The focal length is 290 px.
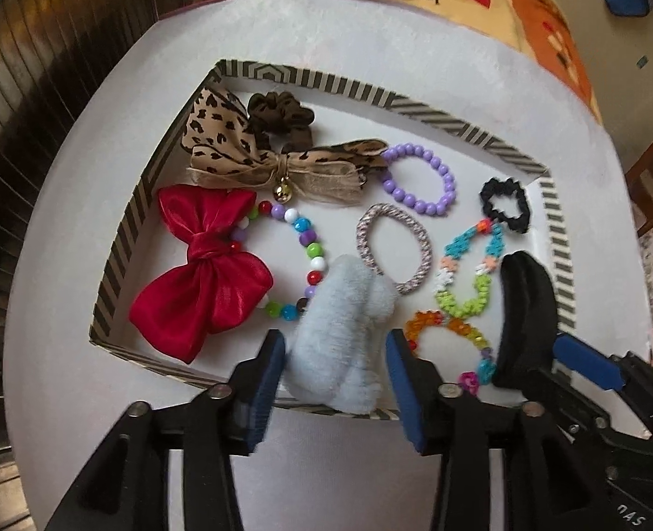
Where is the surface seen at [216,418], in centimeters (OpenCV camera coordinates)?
(-3.0, 4.2, 6.6)

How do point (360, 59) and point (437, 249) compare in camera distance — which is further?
point (360, 59)

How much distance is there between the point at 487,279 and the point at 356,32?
267 mm

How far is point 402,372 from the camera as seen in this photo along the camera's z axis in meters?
0.09

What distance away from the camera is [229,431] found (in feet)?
0.22

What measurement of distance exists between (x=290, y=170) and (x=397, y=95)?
11.1 cm

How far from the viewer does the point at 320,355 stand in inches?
4.61

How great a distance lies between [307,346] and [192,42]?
0.31 m

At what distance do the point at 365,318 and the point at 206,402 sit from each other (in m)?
0.09

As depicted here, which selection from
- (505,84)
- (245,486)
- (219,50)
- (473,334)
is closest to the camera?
(245,486)

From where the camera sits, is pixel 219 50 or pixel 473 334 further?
pixel 219 50

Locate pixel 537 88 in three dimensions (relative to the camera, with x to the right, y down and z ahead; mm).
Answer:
(275, -234, 243)

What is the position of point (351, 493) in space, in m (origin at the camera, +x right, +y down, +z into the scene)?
(0.015, 0.147, 0.141)

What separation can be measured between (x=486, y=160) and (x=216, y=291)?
0.26m

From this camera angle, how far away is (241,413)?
72 millimetres

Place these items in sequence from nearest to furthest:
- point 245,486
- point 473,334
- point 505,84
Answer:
point 245,486 < point 473,334 < point 505,84

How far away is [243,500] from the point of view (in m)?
0.13

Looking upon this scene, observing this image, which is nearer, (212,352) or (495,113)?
(212,352)

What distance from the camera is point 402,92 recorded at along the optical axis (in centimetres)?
23.0

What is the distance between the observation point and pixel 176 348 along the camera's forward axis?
125mm

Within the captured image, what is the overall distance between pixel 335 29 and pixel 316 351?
0.29 metres

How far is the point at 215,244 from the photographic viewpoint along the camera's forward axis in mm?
152

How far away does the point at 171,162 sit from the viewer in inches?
6.48
